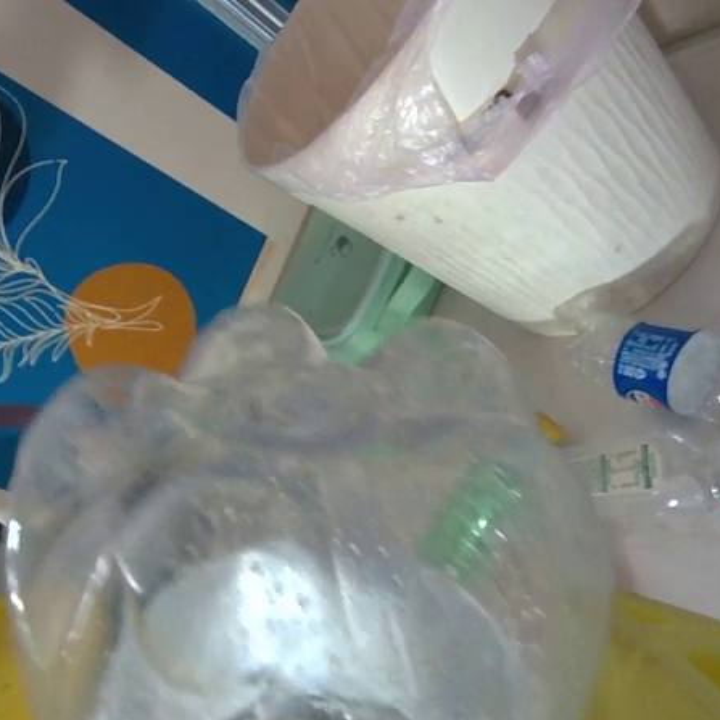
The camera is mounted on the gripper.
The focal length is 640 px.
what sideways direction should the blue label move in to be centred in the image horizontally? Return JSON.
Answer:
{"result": "left"}
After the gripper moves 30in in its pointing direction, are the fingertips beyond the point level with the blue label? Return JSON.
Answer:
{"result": true}
